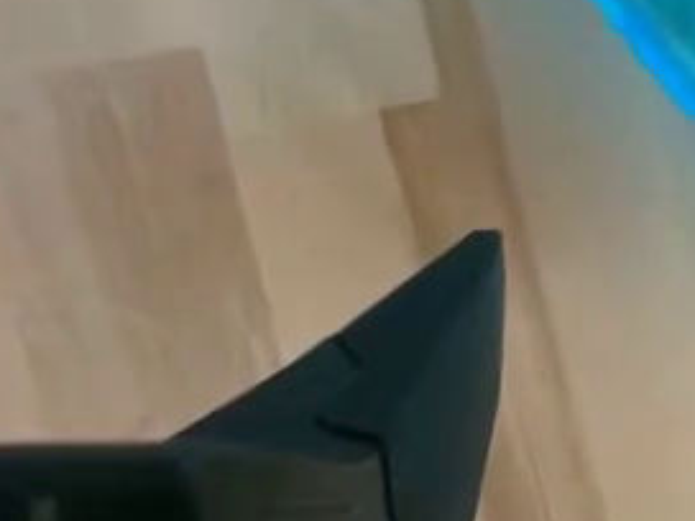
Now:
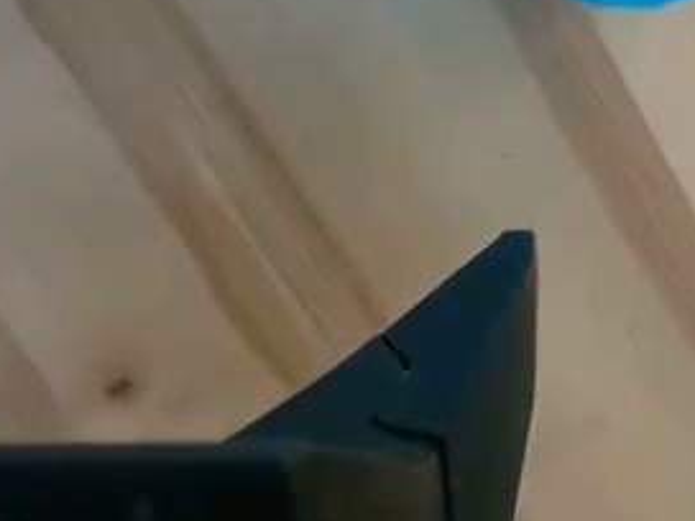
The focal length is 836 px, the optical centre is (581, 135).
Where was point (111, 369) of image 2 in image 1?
hidden
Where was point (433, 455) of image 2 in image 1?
on the gripper
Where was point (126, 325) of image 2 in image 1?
hidden
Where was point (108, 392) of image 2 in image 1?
hidden
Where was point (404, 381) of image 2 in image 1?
on the gripper
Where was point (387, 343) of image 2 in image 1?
on the gripper
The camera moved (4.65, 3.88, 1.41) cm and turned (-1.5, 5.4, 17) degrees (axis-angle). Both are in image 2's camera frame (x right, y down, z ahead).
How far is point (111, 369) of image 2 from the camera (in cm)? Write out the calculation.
Same point in image 1: hidden, so can't triangulate
Depth ≈ 15.7 cm
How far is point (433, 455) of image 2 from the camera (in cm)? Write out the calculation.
Same point in image 1: it moves with the camera, so can't triangulate
Depth ≈ 5.5 cm
